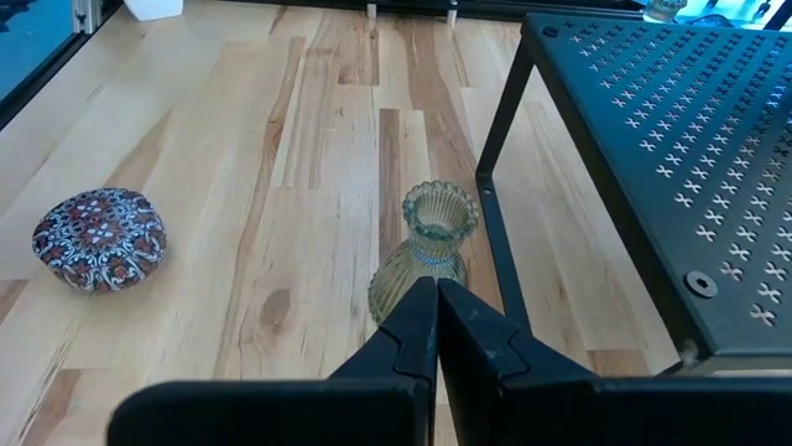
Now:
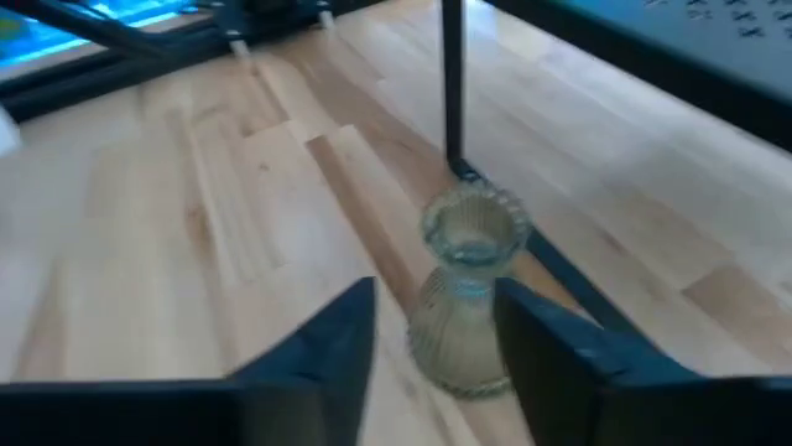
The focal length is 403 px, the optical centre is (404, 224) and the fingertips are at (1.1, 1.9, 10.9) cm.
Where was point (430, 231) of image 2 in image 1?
[410, 207]
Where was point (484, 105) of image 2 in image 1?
[533, 145]
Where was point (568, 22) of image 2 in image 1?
[568, 108]
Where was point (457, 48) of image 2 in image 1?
[520, 92]
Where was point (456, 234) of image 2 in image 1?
[428, 217]
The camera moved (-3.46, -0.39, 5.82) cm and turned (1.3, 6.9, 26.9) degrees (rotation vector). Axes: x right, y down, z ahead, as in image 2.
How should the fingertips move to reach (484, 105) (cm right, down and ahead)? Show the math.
Match in image 1: (533, 145)
Lens distortion: small
With the camera's turn undone = (533, 145) rotated by (-1.3, -6.9, -26.9) degrees = (437, 119)
Parallax in x = 437 - 484 = -47 px
Pixels from centre = 437 - 404 = 33 px
Depth = (focal length * move right - pixels from centre * move ahead) / parallax = (403 * (-3.46) - 33 * 5.82) / (-47) = (-1394.38 - 192.06) / (-47) = -1586.44 / (-47) = 33.8 cm
Right of the camera = (x - centre x) * depth / focal length = (484 - 404) * 33.8 / 403 = 6.7 cm
Down from the camera = (y - centre y) * depth / focal length = (105 - 224) * 33.8 / 403 = -10.0 cm
From the fingertips = (right, down, depth) - fingertips = (6.7, -10.0, 33.8) - (1.1, 1.9, 10.9) = (5.6, -11.9, 22.9) cm
Would closing now pinch that exact spot? no
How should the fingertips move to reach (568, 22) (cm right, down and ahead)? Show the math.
Match in image 1: (568, 108)
Lens distortion: small
With the camera's turn undone = (568, 108) rotated by (-1.3, -6.9, -26.9) degrees = (450, 73)
Parallax in x = 450 - 568 = -118 px
Pixels from centre = 450 - 404 = 46 px
Depth = (focal length * move right - pixels from centre * move ahead) / parallax = (403 * (-3.46) - 46 * 5.82) / (-118) = (-1394.38 - 267.72) / (-118) = -1662.1 / (-118) = 14.1 cm
Right of the camera = (x - centre x) * depth / focal length = (568 - 404) * 14.1 / 403 = 5.7 cm
Down from the camera = (y - centre y) * depth / focal length = (22 - 224) * 14.1 / 403 = -7.1 cm
From the fingertips = (right, down, depth) - fingertips = (5.7, -7.1, 14.1) - (1.1, 1.9, 10.9) = (4.6, -9.0, 3.2) cm
Would closing now pinch that exact spot? no
